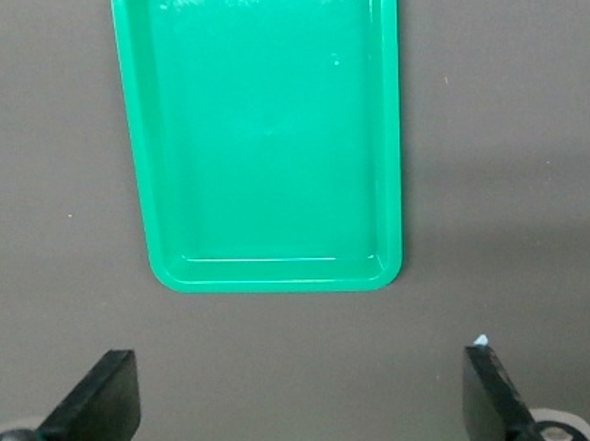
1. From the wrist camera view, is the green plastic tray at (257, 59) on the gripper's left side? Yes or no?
Yes
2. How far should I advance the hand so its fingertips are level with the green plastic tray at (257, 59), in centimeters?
39.8 cm
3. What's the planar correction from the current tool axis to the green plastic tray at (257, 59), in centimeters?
Left 6.9 cm; up 14.1 cm
